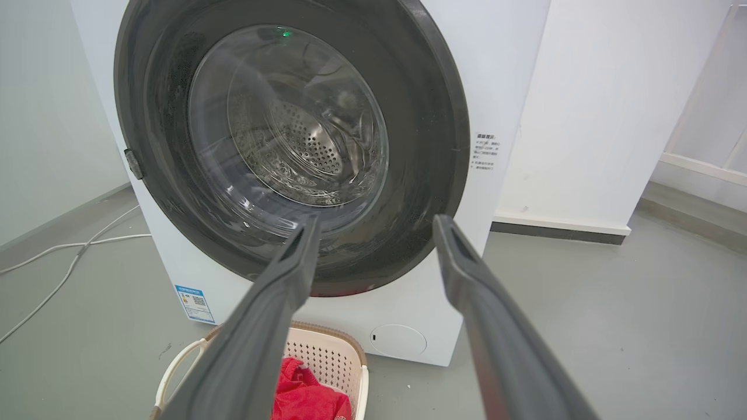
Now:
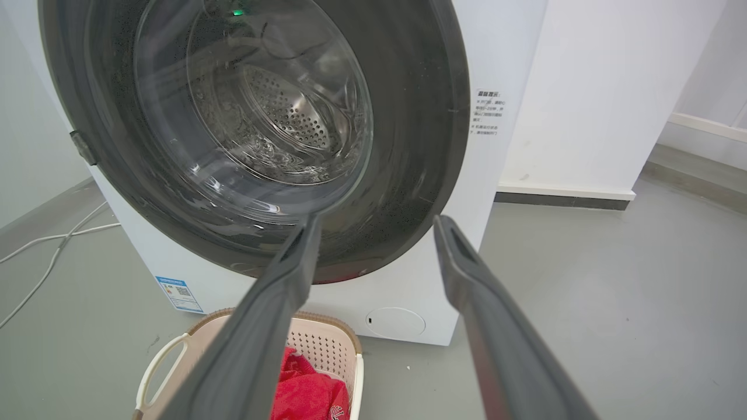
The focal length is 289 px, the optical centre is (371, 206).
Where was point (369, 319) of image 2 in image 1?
[373, 336]
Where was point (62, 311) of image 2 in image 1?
[78, 316]
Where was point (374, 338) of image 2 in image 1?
[377, 355]
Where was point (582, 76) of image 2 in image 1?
[577, 118]
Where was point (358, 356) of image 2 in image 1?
[363, 367]
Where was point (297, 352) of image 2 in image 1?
[304, 365]
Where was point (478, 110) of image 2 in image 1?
[477, 149]
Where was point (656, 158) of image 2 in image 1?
[652, 196]
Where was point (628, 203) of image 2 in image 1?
[624, 238]
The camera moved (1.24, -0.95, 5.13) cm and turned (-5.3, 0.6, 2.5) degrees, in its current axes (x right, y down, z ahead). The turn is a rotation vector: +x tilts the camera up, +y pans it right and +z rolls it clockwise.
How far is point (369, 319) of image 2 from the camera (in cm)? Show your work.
Match in image 1: (373, 336)
Lens distortion: small
Corrected for the turn = (373, 336) rotated by (5.3, -0.6, -2.5) degrees = (375, 305)
Disparity in y = 305 − 319 = -14 px
Pixels from centre = 305 − 206 = 99 px
Depth = (focal length × move down − pixels from centre × move ahead) / disparity = (289 × (-0.95) − 99 × 5.13) / (-14) = (-274.55 − 507.87) / (-14) = -782.42 / (-14) = 55.9 cm
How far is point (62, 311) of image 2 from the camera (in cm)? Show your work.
Match in image 1: (78, 316)
Lens distortion: too large to triangulate
Depth ≈ 69.9 cm
